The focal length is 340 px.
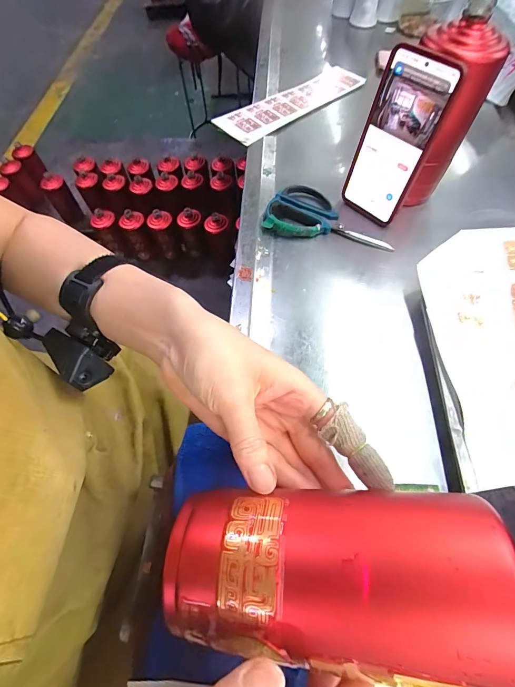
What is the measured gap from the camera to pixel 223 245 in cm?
110.8

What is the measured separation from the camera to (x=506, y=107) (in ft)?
2.118

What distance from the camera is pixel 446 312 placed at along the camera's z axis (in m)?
0.359

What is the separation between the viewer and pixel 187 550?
191mm

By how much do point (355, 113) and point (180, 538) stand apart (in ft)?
2.495

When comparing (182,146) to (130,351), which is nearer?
(130,351)

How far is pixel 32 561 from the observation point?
0.522 ft

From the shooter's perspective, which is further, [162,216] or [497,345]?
[162,216]

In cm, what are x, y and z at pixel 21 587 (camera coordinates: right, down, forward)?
(-10.4, 10.7, 15.1)

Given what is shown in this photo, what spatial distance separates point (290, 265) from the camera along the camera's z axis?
1.373 feet

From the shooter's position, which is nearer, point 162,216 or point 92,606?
point 92,606

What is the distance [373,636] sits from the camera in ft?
0.496

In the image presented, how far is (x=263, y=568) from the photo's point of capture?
163 mm

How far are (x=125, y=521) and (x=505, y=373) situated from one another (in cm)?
38.6

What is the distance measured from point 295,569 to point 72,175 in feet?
6.703

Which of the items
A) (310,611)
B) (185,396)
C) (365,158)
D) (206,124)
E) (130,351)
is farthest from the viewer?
(206,124)

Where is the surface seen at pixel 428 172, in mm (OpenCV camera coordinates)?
(209, -209, 417)

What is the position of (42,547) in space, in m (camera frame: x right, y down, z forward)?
(-0.105, 0.100, 0.168)

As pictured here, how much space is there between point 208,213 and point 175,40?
3.134ft

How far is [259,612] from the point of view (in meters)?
0.157

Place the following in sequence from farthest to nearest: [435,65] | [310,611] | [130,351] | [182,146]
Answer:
[182,146] → [130,351] → [435,65] → [310,611]

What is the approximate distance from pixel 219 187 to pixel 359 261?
2.936 feet

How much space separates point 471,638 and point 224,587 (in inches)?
4.26
